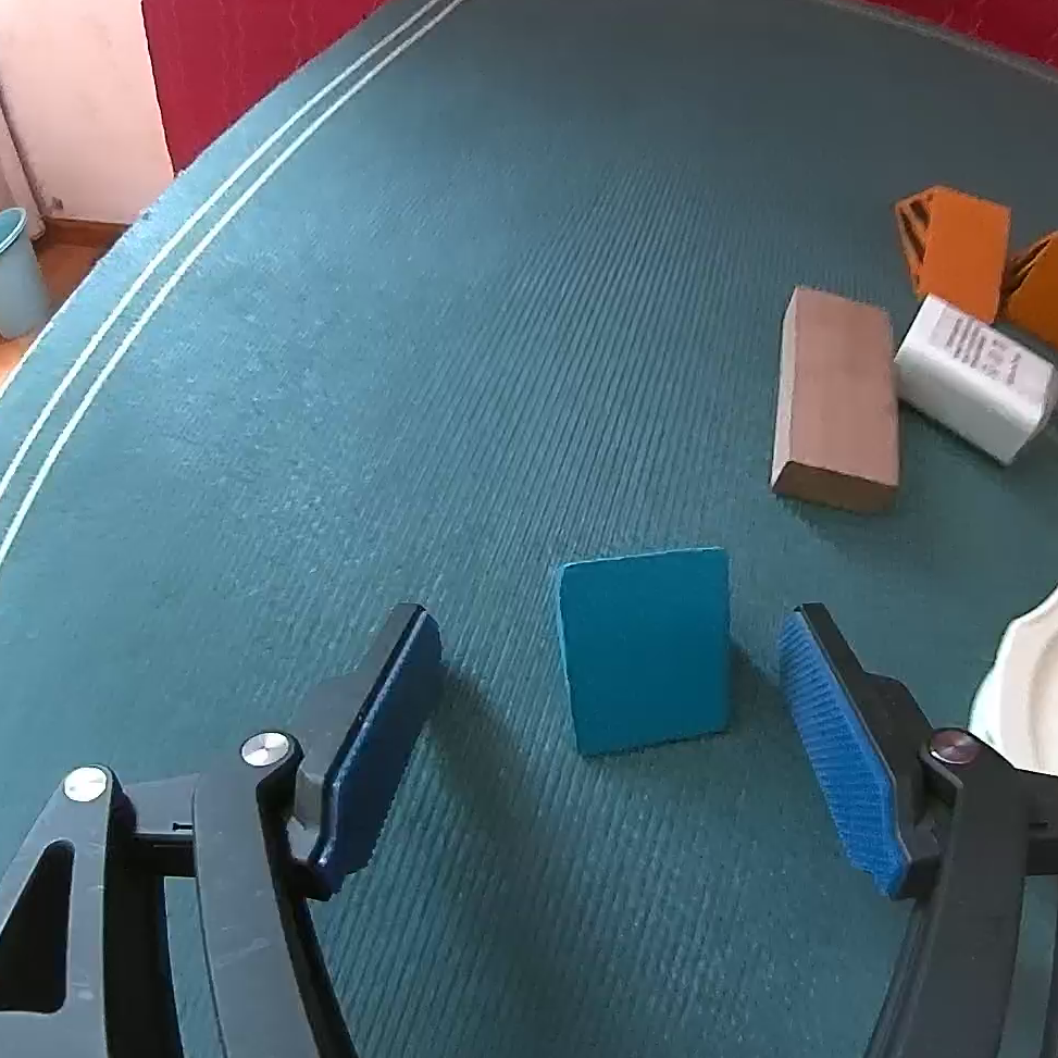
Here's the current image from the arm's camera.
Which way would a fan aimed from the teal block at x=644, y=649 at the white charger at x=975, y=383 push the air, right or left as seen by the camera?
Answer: right
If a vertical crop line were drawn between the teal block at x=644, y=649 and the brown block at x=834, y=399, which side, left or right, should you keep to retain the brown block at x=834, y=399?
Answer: right
